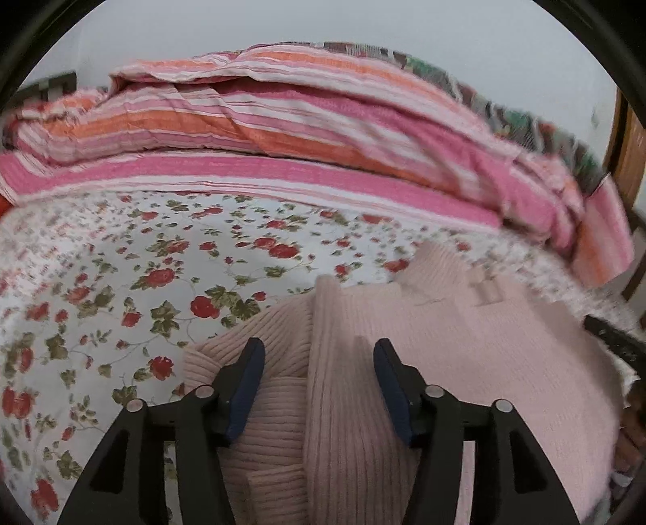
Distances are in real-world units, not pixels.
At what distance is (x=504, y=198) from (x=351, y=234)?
330 mm

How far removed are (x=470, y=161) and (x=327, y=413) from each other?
16.18 inches

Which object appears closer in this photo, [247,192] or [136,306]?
[136,306]

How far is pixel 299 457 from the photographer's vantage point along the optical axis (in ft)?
0.250

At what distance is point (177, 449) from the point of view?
0.046 meters

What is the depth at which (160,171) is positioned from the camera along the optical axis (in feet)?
0.903

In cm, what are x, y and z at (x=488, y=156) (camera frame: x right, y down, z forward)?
(28.9, -21.2, 31.0)

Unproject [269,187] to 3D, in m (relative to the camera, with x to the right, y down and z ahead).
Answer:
(-0.061, -0.115, 0.286)

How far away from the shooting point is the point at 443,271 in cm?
18.2

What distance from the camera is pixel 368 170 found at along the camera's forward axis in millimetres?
354

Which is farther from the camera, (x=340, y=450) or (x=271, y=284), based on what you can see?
(x=271, y=284)

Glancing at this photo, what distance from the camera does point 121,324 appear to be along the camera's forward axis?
11.5cm

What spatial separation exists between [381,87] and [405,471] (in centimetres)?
40.4

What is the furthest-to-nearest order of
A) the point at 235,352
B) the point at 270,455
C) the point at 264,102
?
1. the point at 264,102
2. the point at 235,352
3. the point at 270,455

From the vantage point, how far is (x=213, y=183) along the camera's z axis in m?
0.275

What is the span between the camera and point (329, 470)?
7.0 cm

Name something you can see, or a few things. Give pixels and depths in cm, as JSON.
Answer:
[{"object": "pale pink ribbed sweater", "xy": [464, 355], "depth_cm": 13.4}, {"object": "bed", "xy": [120, 282], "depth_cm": 13.8}]

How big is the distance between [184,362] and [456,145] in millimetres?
425
